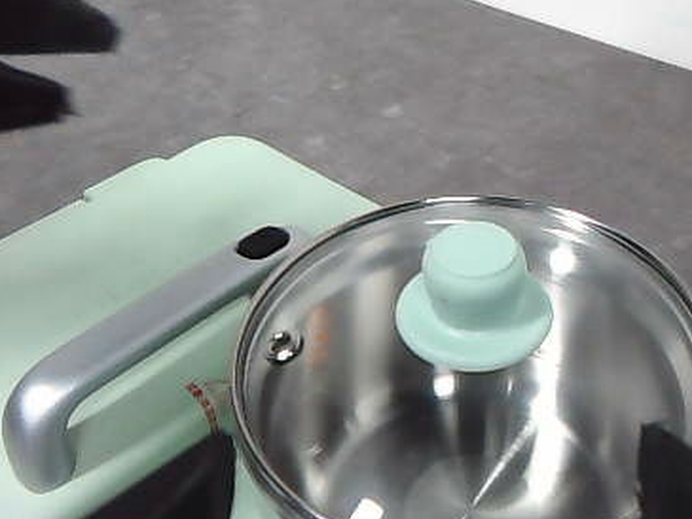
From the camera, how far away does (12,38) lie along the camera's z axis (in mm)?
251

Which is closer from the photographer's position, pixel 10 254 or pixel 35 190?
pixel 10 254

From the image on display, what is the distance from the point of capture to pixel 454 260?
24.8 cm

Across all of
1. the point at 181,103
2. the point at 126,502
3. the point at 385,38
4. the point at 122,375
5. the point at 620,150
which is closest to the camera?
the point at 126,502

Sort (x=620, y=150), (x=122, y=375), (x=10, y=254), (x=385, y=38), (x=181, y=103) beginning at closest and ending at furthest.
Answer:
(x=122, y=375) → (x=10, y=254) → (x=620, y=150) → (x=181, y=103) → (x=385, y=38)

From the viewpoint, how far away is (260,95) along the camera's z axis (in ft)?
2.353

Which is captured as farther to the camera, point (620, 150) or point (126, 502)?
point (620, 150)

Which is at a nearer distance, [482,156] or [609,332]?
[609,332]

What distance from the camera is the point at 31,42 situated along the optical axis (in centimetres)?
25.2

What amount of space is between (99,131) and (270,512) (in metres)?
0.496

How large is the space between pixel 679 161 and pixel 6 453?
468 millimetres

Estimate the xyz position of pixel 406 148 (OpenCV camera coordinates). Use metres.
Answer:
(0.045, -0.083, 0.639)

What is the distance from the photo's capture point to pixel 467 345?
253mm

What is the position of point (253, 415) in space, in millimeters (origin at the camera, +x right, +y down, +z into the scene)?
(-30, 51, 281)

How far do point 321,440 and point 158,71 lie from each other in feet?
1.751

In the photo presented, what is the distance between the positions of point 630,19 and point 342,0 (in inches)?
11.30

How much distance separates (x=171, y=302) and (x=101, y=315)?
0.227 feet

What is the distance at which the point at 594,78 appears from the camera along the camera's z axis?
69.6cm

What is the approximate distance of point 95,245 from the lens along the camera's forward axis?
0.432 metres

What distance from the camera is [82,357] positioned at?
1.041ft

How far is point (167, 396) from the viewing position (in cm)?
34.9

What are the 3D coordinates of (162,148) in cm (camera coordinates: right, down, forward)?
(-13.8, -8.4, 66.5)

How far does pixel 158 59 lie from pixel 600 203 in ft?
1.389
